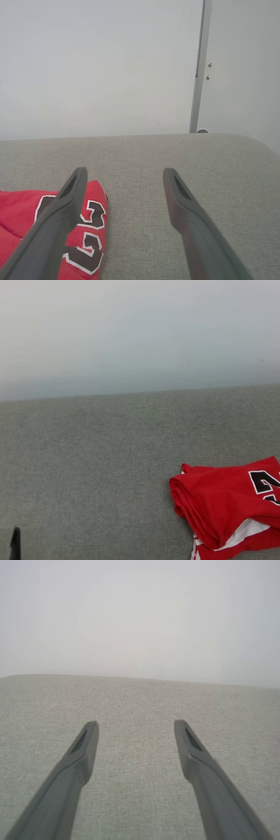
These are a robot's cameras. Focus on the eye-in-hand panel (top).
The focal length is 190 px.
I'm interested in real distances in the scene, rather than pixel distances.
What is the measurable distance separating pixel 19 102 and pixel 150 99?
1.324 feet

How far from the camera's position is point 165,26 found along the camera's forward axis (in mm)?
499

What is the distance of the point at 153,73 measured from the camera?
558 millimetres

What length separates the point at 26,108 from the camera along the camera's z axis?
565mm

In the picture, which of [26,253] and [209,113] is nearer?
[26,253]

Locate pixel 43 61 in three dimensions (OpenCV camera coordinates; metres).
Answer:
(-0.272, -0.219, 0.510)

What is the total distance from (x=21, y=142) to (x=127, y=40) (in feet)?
1.258

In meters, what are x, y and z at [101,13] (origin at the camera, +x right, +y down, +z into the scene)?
(-0.100, -0.322, 0.472)

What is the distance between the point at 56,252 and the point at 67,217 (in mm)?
13

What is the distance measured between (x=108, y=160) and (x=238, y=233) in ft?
0.739

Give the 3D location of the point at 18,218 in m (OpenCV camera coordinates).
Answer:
(-0.132, 0.085, 0.194)

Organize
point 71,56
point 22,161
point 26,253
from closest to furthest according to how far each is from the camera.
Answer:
point 26,253, point 22,161, point 71,56

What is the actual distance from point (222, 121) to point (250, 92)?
115mm

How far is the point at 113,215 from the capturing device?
0.831 ft

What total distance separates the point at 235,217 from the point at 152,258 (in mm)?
117

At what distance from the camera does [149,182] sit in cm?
30.1

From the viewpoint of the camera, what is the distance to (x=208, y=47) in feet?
1.740

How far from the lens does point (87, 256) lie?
169 millimetres

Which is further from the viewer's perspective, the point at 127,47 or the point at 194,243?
the point at 127,47

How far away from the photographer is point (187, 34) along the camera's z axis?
0.511 m

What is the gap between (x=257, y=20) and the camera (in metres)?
0.500

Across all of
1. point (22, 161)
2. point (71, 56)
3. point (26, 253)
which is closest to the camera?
point (26, 253)

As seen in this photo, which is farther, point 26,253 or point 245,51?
point 245,51
